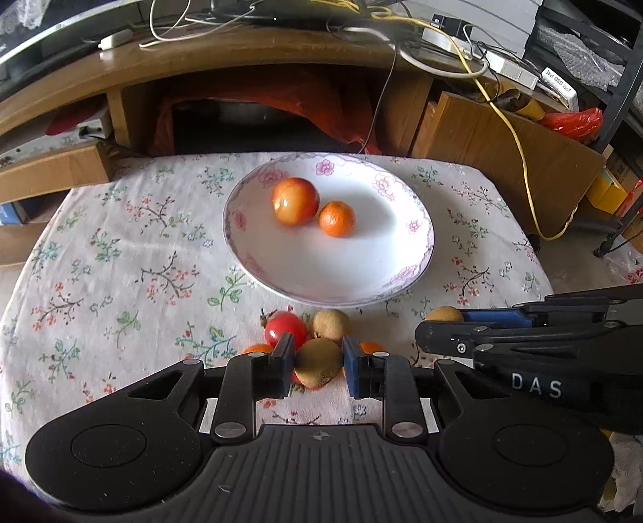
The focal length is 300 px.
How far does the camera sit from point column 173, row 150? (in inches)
14.2 in
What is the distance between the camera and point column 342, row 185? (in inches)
12.2 in
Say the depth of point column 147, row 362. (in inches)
7.5 in
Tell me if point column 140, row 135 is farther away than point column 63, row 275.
yes
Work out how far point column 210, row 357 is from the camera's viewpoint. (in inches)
8.0 in
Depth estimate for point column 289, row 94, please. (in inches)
14.2 in
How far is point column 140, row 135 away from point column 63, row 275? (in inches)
8.7 in
